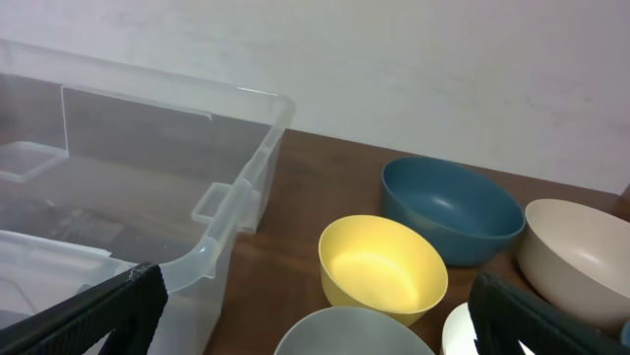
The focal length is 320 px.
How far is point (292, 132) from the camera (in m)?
0.60
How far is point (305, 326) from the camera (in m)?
0.23
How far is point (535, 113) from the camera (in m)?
0.55
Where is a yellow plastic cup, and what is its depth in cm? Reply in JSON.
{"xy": [384, 269], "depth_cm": 33.9}
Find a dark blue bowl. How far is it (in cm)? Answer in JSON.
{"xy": [443, 200], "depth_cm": 44.9}
